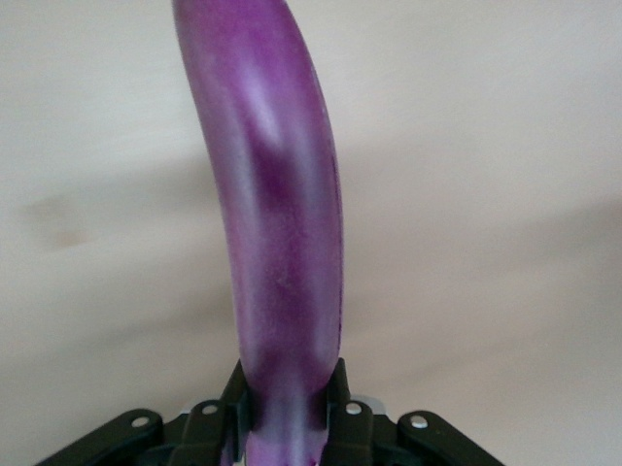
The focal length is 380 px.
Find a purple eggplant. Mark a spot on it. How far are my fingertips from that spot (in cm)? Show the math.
Where the fingertips would meet: pixel (290, 379), depth ≈ 16.4 cm
Purple eggplant: pixel (249, 67), depth ≈ 9.2 cm
Forward = object depth − fingertip depth = 9.2 − 16.4 = -7.2 cm
Right of the fingertips ≈ -0.5 cm
Down from the fingertips ≈ -10.4 cm
Distance = √(forward² + right² + down²) = √((-7.2)² + (-0.5)² + (-10.4)²) = 12.7 cm
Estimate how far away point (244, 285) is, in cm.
11.5
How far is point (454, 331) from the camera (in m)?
0.280
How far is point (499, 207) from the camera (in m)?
0.262
